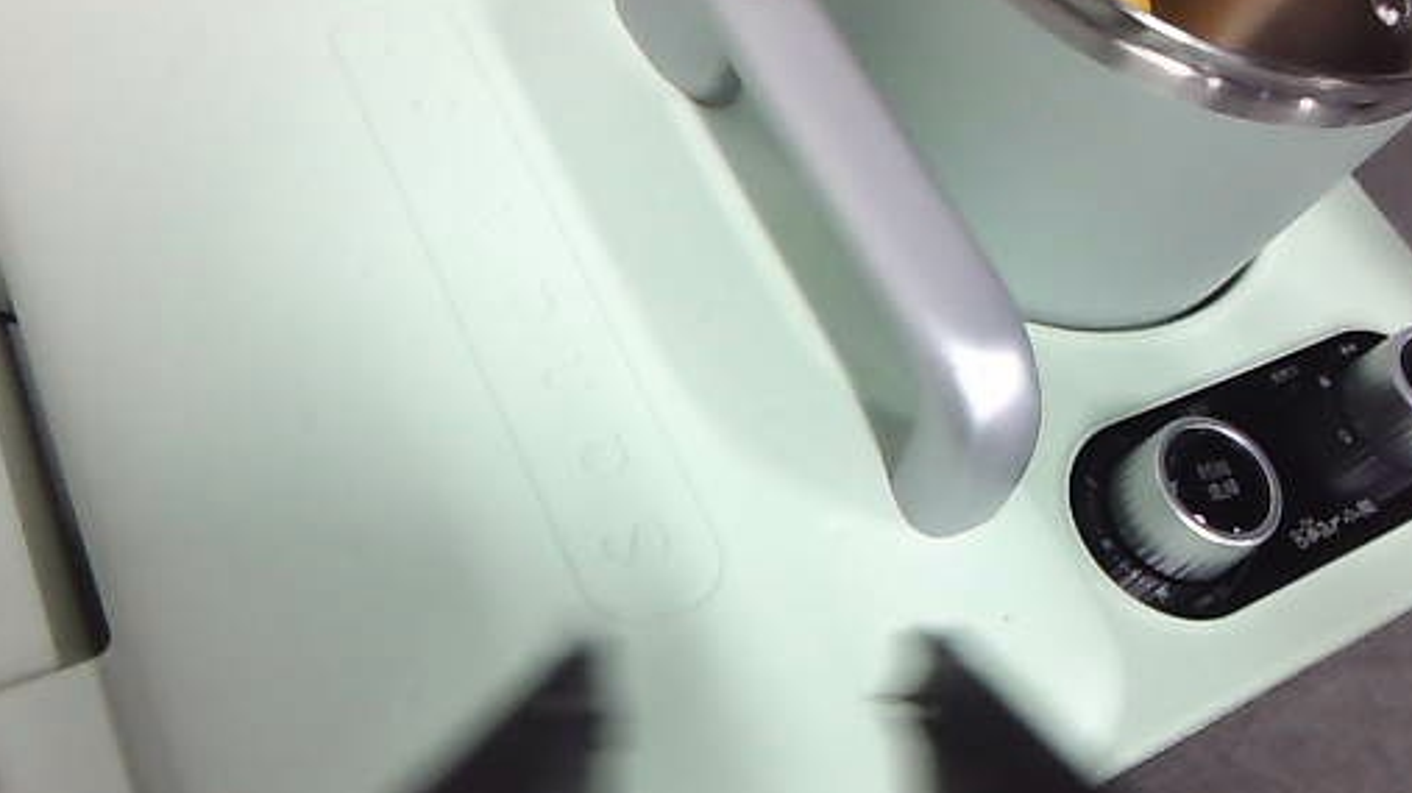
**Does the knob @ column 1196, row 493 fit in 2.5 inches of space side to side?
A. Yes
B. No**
A. Yes

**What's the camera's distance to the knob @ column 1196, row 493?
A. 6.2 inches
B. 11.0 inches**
B. 11.0 inches

